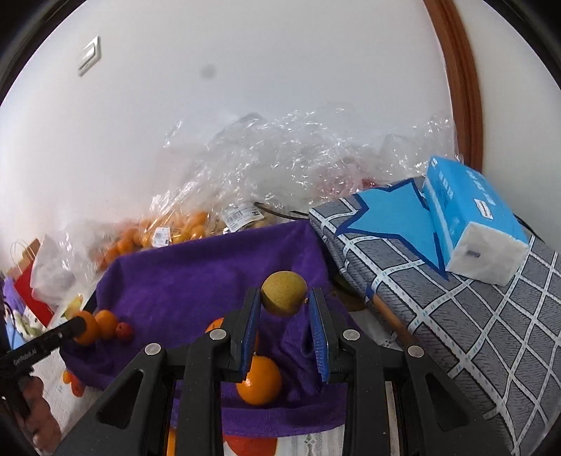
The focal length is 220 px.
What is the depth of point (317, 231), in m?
0.233
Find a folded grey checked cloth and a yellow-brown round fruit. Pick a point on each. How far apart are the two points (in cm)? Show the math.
Folded grey checked cloth: at (456, 316), depth ≈ 10.1 cm
Yellow-brown round fruit: at (284, 294), depth ≈ 11.2 cm
Offset across the image ≈ 11.4 cm
Depth offset = 11.2 - 10.1 = 1.1 cm
Distance = √(offset across the image² + depth offset²) = √(11.4² + 1.1²) = 11.5 cm
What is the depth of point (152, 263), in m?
0.282
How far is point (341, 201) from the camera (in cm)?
23.6
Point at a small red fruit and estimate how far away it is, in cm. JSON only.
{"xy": [124, 332], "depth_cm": 17.8}
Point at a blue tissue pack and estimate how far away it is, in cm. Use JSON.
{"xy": [470, 218], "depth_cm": 11.8}
